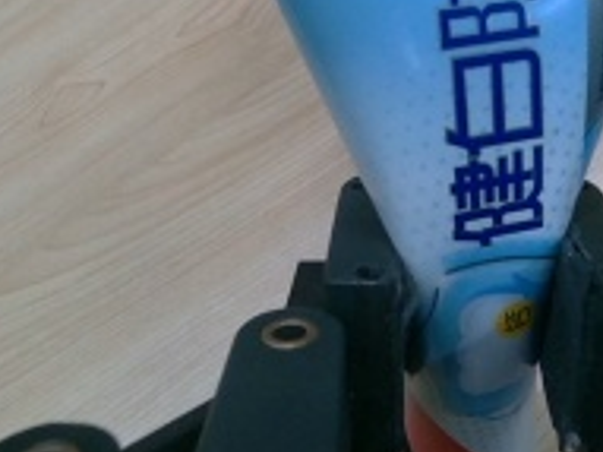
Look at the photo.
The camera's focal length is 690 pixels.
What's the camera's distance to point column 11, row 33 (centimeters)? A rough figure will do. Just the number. 33
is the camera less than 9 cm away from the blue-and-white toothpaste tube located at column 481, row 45 yep
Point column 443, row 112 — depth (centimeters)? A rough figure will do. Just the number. 7
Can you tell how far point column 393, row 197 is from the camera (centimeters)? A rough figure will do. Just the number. 8
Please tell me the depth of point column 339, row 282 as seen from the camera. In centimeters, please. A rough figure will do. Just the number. 8
